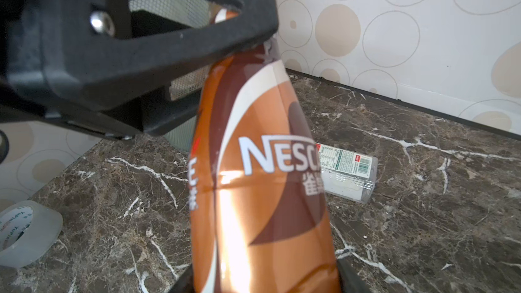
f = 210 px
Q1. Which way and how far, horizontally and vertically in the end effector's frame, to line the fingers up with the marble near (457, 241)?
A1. right: 0.262 m, down: 0.148 m

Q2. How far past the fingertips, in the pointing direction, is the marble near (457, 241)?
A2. 0.151 m

